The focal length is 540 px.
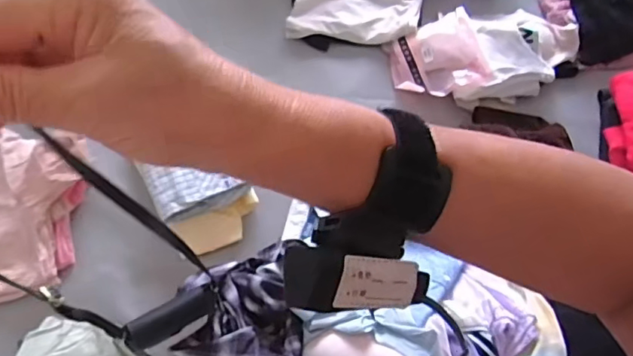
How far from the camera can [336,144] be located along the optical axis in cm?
22.3

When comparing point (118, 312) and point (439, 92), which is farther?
point (439, 92)

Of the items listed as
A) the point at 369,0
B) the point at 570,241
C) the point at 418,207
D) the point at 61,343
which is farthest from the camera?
the point at 369,0

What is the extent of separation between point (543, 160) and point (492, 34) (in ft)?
2.800

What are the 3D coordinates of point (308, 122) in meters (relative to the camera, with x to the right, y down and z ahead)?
(-0.003, -0.023, 0.218)

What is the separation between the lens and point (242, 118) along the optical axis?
0.209m

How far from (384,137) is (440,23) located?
2.913 ft

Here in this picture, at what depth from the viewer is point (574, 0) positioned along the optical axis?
109.1 centimetres

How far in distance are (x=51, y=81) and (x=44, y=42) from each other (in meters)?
0.021

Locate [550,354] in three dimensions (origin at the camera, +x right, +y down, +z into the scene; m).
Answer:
(0.327, 0.245, 0.747)

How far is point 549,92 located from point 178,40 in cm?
100.4

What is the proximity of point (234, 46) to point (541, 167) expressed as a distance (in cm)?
86.7

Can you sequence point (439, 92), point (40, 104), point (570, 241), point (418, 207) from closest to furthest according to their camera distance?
point (40, 104) < point (418, 207) < point (570, 241) < point (439, 92)

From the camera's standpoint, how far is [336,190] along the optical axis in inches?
9.15

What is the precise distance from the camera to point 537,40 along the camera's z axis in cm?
102.5

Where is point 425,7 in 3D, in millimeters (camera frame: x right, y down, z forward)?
(231, -359, 1124)

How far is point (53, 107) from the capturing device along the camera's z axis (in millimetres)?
193

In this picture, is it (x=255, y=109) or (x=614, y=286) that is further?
(x=614, y=286)

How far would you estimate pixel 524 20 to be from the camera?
41.97 inches

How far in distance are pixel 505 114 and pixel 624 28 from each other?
31.8cm

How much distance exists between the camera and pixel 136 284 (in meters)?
0.896

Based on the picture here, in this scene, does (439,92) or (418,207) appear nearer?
(418,207)

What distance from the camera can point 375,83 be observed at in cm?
101.3
